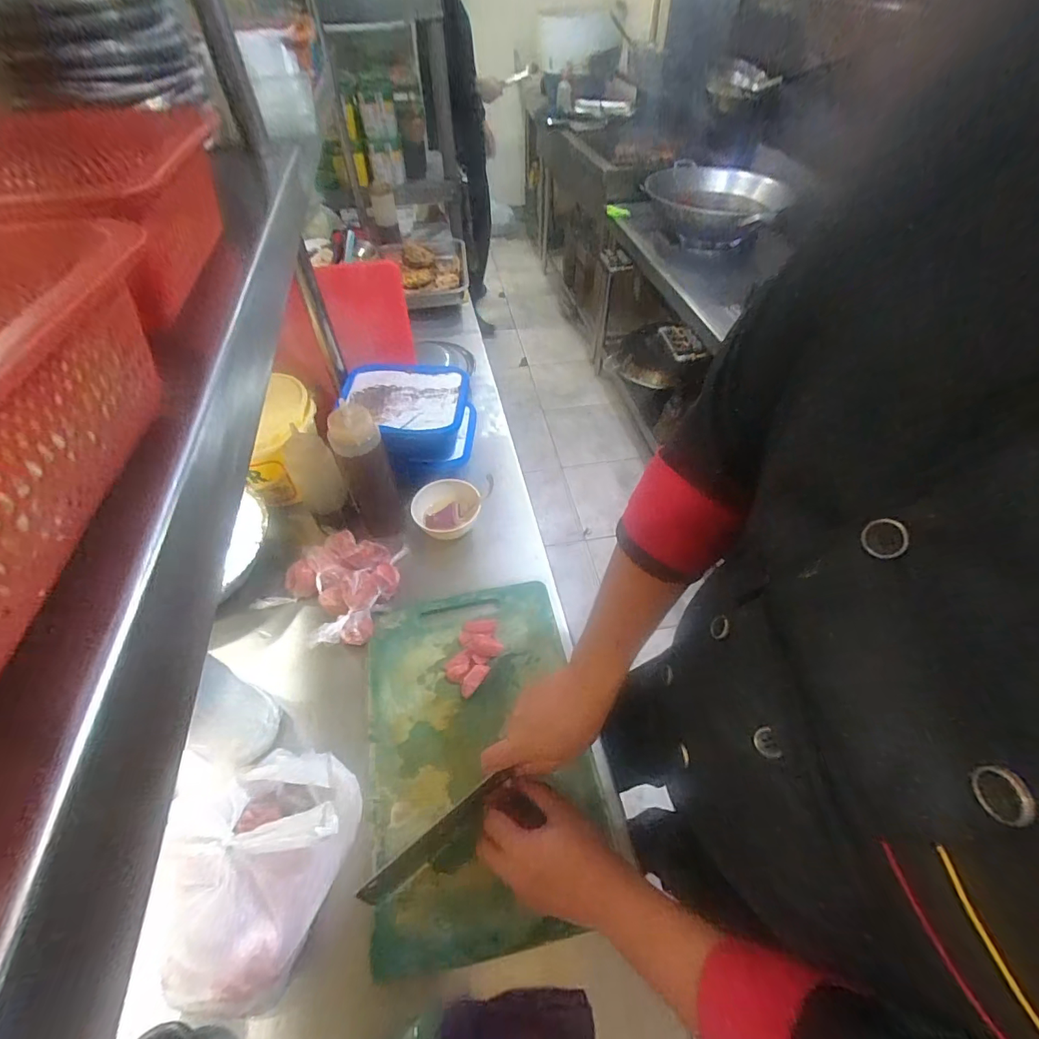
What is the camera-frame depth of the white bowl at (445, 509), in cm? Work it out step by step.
Edges: (409, 509), (481, 509)
Physical size across the line of sight: about 11.5 cm
Apparent size = 481 - 409 = 72 px
Focal length: about 460 px
Depth = focal length * physical size / apparent size = 460 * 11.5 / 72 = 73.5 cm
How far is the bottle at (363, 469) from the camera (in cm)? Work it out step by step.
Edges: (341, 401), (394, 536)
Physical size across the line of sight: about 21.1 cm
Apparent size = sqrt((394 - 341)^2 + (536 - 401)^2) = 145 px
Depth = focal length * physical size / apparent size = 460 * 21.1 / 145 = 66.9 cm
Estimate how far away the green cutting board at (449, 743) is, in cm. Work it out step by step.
Edges: (491, 587), (491, 959)
Physical size across the line of sight: about 44.6 cm
Apparent size = 959 - 587 = 372 px
Depth = focal length * physical size / apparent size = 460 * 44.6 / 372 = 55.2 cm
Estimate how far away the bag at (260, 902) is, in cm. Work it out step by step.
Edges: (268, 754), (266, 1012)
Physical size across the line of sight: about 24.5 cm
Apparent size = sqrt((268 - 266)^2 + (1012 - 754)^2) = 258 px
Depth = focal length * physical size / apparent size = 460 * 24.5 / 258 = 43.7 cm
